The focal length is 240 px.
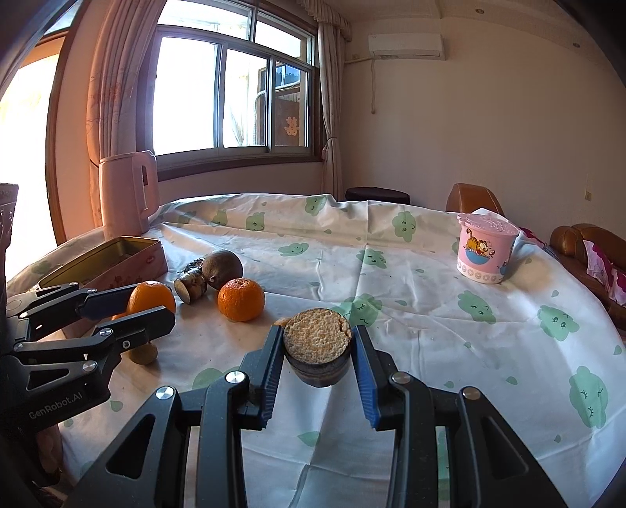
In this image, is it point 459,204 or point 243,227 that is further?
point 459,204

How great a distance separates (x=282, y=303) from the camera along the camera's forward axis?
25.1cm

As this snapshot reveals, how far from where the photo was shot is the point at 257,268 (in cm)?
31.8

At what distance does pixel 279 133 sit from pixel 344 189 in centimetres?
95.3

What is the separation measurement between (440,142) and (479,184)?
55.3cm

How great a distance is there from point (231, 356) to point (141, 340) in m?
0.089

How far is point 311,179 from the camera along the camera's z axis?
2.248m

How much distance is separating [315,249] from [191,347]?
0.252 m

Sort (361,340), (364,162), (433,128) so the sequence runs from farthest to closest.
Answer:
1. (364,162)
2. (433,128)
3. (361,340)

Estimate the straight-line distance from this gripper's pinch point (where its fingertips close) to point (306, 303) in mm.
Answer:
123

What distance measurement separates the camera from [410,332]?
0.686ft

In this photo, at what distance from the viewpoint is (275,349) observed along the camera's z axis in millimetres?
100

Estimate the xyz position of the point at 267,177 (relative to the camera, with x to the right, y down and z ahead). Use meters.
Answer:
(-0.385, -0.732, 1.782)

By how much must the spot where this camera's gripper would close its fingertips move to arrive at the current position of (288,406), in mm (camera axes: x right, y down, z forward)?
(-19, 54, 11)

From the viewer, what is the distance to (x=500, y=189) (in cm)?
171.9

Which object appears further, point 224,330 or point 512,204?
point 512,204

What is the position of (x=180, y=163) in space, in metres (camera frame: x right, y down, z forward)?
(-0.818, -0.646, 1.190)

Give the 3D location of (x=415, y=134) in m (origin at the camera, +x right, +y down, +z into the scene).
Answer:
(1.001, -1.350, 1.981)

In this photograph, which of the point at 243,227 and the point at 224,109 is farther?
the point at 224,109

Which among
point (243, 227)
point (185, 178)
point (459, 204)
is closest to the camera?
point (243, 227)

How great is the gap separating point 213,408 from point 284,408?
0.300ft

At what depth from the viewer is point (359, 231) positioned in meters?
0.414

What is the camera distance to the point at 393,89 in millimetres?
1868

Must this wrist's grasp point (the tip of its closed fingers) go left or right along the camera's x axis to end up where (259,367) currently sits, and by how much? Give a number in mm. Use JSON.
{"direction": "left", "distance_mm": 22}

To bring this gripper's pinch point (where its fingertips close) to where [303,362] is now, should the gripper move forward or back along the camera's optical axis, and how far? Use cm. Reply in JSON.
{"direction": "back", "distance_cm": 2.9}

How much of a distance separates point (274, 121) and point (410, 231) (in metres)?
1.826

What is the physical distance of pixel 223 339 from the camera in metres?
0.199
